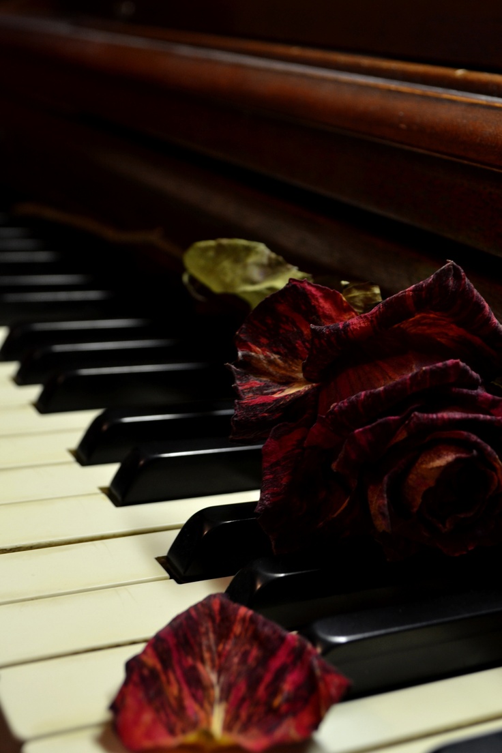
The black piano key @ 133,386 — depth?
~0.445 m

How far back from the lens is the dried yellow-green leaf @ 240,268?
~0.420 m

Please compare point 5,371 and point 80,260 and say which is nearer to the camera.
point 5,371

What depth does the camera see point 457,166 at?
~0.383 m

